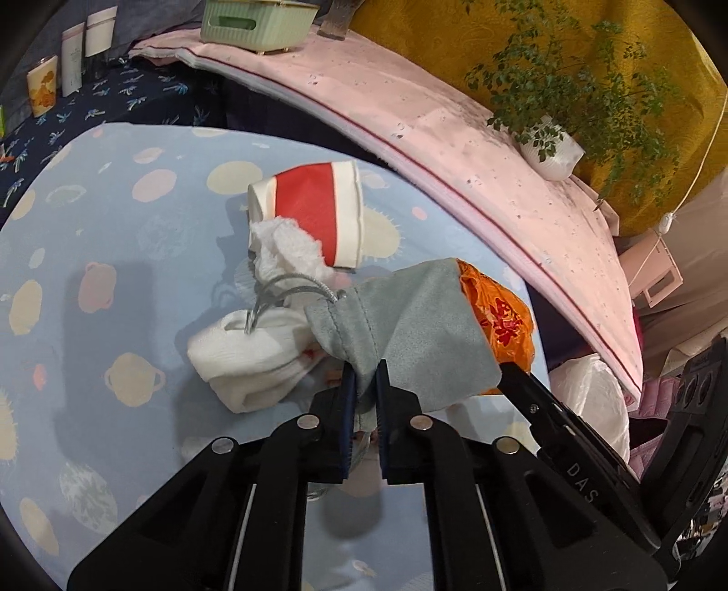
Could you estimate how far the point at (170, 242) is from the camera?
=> 0.174 m
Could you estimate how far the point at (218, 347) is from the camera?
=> 0.132 m
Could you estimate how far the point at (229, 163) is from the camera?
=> 0.233 m
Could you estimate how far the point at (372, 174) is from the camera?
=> 0.304 m
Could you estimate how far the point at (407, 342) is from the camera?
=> 0.113 m
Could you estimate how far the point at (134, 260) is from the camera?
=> 0.156 m
